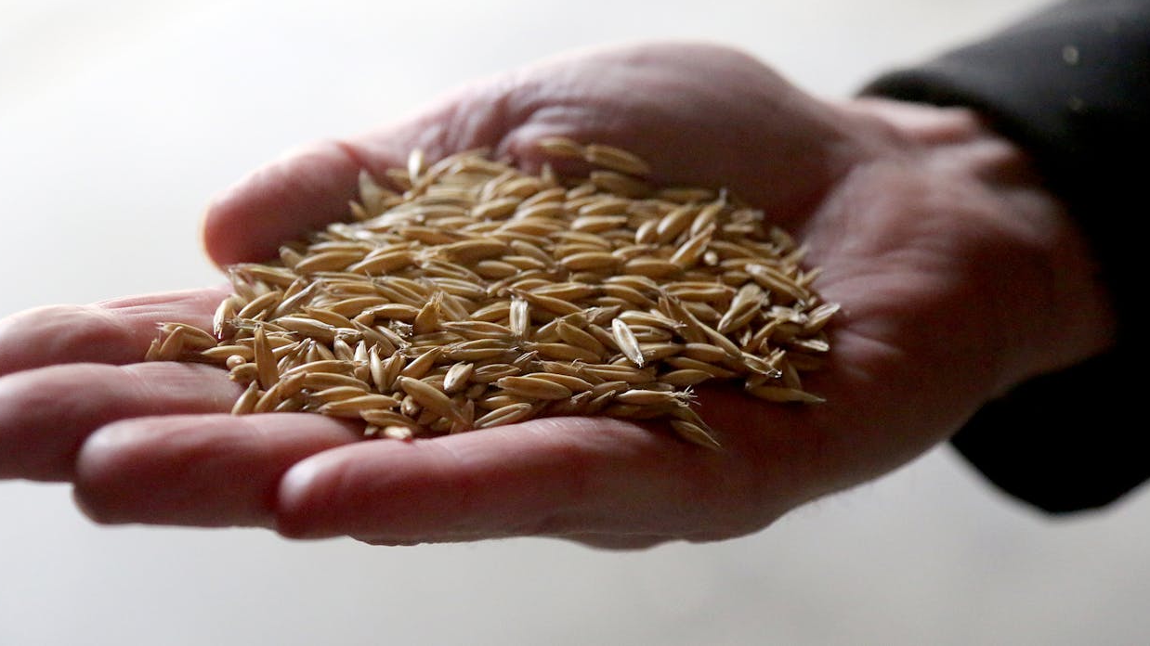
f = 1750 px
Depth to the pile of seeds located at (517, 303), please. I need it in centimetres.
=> The pile of seeds located at (517, 303) sits 26.6 centimetres from the camera.
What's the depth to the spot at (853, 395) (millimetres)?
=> The estimated depth of the spot at (853, 395) from the camera is 269 millimetres.
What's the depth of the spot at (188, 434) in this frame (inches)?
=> The distance between the lens and the spot at (188, 434) is 8.7 inches.
